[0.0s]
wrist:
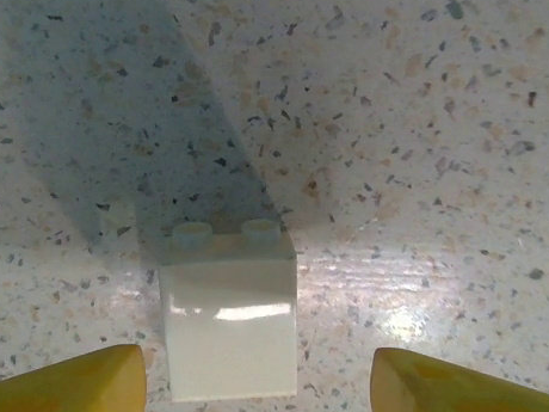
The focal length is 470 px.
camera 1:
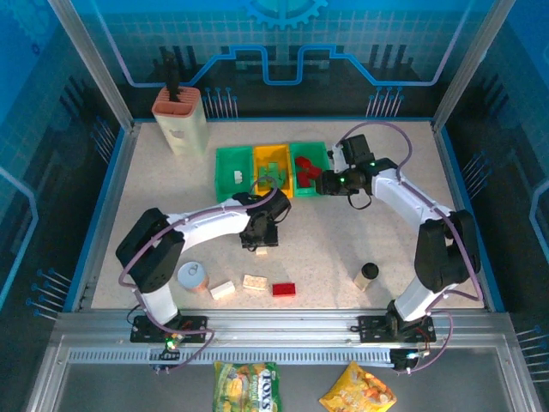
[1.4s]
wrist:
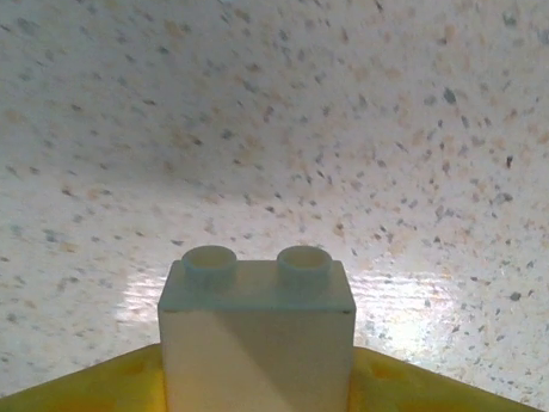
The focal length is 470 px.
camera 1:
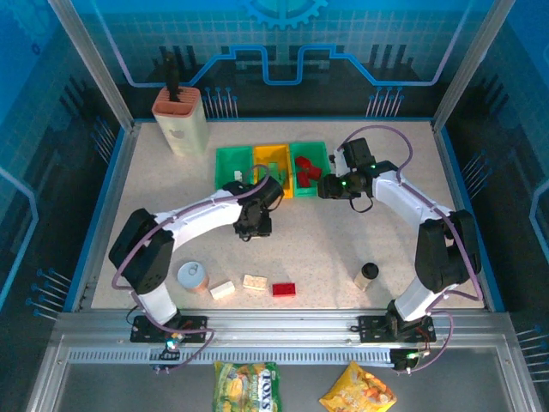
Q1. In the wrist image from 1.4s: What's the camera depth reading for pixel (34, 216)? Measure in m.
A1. 0.139

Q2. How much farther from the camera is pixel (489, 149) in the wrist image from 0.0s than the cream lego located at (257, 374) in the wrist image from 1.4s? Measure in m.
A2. 0.038

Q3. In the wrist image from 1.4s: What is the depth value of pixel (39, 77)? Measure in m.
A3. 0.127

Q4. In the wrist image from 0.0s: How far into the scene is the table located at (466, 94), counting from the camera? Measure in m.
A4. 0.112

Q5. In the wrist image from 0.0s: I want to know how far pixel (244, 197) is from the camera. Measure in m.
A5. 0.115

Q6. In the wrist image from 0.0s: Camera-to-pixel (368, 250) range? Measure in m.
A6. 0.123

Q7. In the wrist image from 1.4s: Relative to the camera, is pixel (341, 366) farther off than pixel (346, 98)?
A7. no

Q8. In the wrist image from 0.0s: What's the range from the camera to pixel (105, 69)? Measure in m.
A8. 0.102

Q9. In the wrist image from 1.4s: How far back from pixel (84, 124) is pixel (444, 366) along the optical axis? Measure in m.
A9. 0.037

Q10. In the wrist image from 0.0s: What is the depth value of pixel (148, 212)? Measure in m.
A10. 0.114

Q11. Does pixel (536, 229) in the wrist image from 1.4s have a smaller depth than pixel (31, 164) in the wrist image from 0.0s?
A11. no

